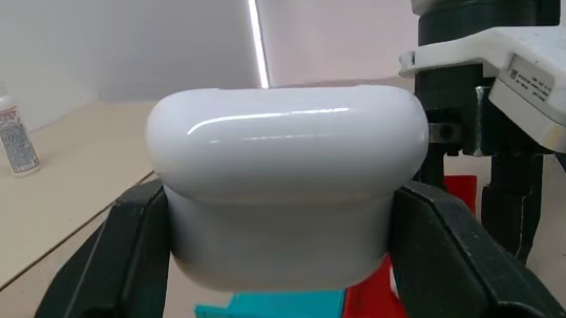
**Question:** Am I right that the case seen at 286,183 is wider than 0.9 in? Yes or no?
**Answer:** yes

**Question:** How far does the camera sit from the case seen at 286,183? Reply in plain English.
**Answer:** The camera sees the case seen at 286,183 at a depth of 3.0 in.

